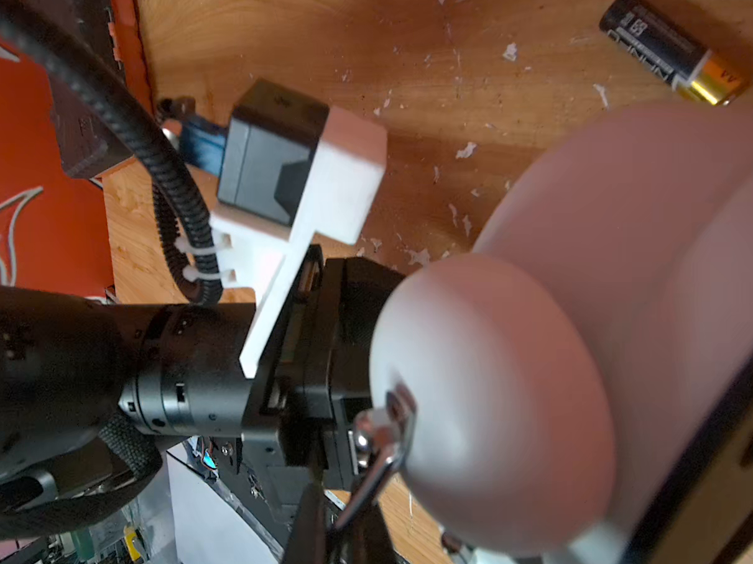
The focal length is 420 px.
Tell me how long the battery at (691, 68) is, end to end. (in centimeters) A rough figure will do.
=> Estimated 5 centimeters.
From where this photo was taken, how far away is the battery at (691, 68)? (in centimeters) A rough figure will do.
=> That's 14 centimeters.
